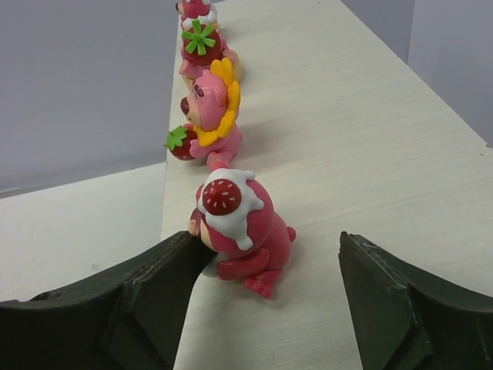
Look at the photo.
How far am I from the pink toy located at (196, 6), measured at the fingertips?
approximately 23.1 cm

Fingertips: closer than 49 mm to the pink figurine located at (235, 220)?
yes

